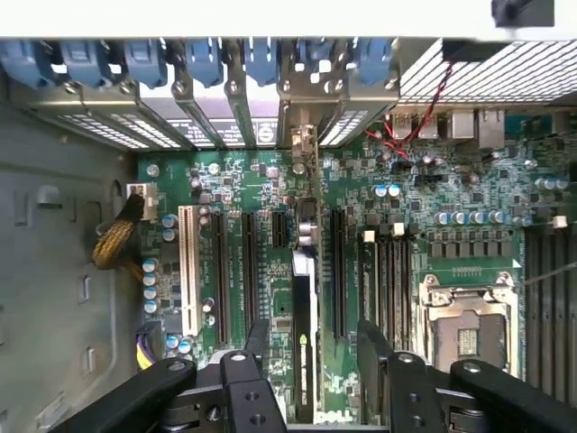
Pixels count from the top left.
the surface at (x=519, y=263) distance to camera:
10 inches
real distance the surface at (x=541, y=30) to the gpu at pixel (x=304, y=333):
6 inches
distance from camera to the motherboard at pixel (x=434, y=194):
10 inches
lens-to-gpu at pixel (x=304, y=333) distance:
7 inches
the surface at (x=296, y=290) depth from viewpoint:
7 inches
the surface at (x=435, y=64) camera depth:
6 inches
depth order the surface at (x=169, y=396) vs the surface at (x=84, y=292) - farther:
The surface at (x=84, y=292)
